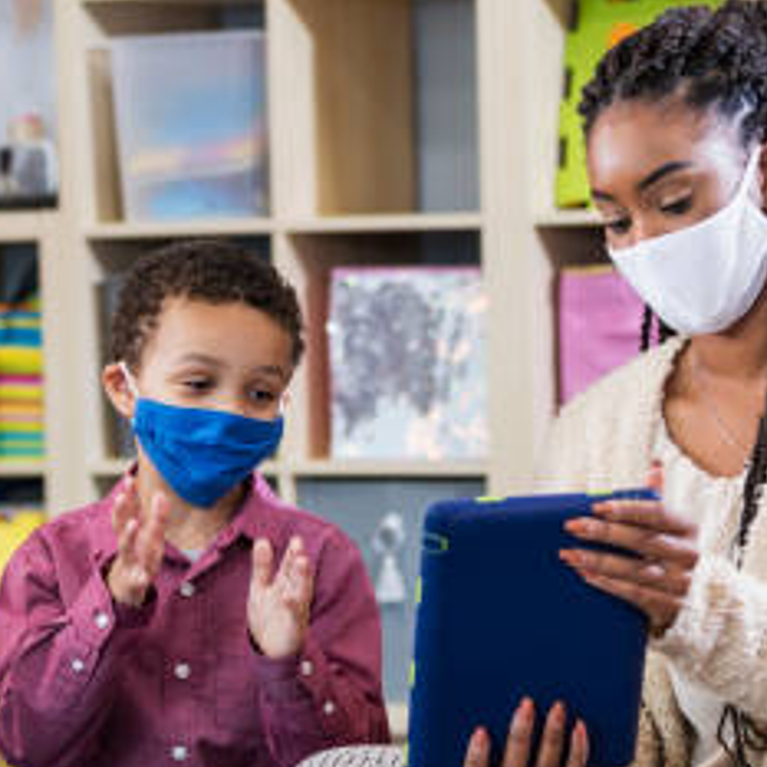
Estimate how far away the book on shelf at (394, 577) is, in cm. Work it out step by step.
Edges: (393, 478), (393, 705)
Real size ≈ 36.0 cm
Size in pixels = 705 - 478 = 227 px
Focal length ≈ 2560 px
Depth = focal length × real size / size in pixels = 2560 × 36.0 / 227 = 406.0 cm
